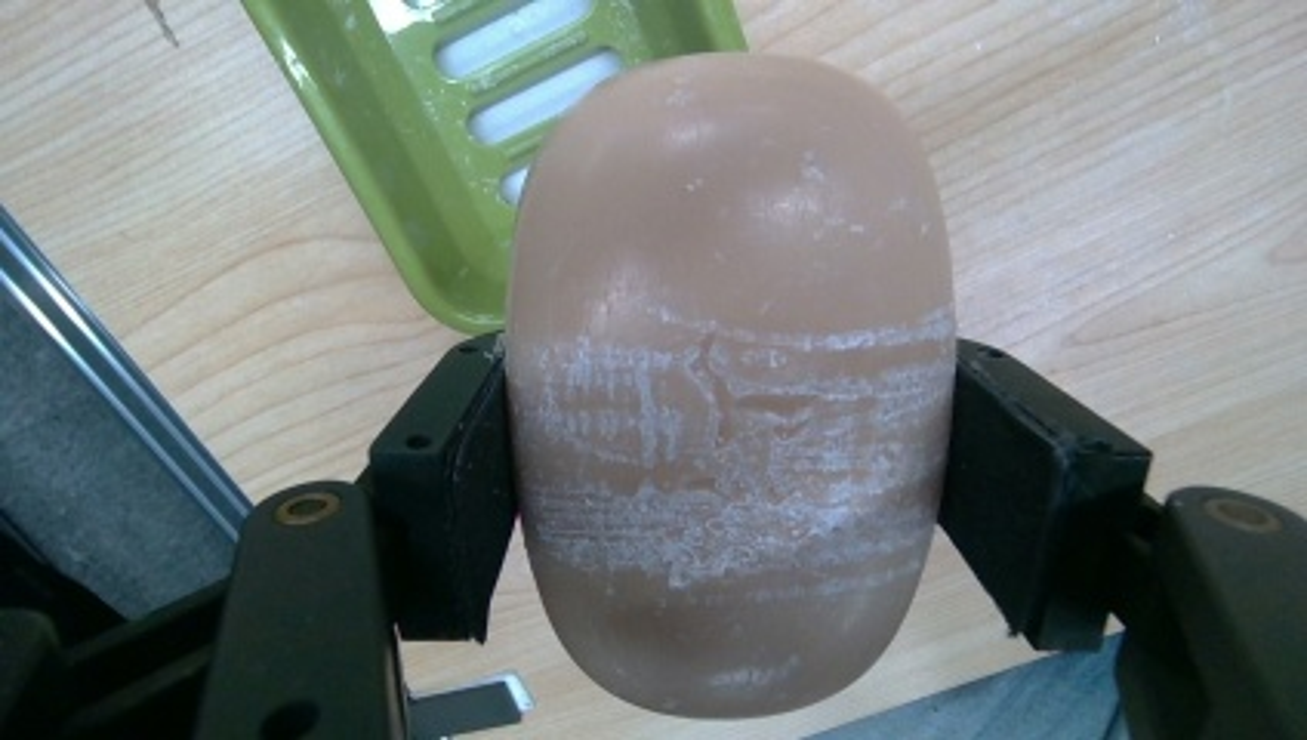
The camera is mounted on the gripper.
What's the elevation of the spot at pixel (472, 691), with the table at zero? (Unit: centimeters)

0

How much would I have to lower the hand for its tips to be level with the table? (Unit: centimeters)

9

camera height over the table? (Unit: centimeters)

19

